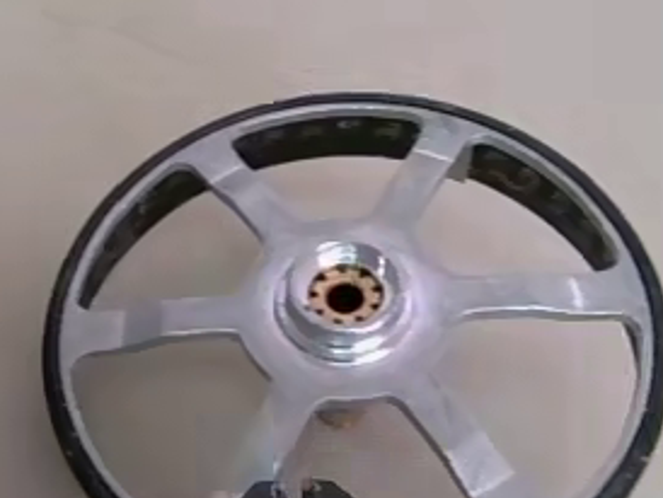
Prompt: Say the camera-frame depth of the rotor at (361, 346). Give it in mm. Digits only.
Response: 109

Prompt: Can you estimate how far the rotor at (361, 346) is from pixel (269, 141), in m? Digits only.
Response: 0.033

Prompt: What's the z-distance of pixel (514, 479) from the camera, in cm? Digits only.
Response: 10.8

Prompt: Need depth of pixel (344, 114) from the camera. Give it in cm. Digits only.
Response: 12.6

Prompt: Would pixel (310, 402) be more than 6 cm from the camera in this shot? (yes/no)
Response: yes

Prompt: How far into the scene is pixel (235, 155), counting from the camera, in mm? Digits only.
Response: 123

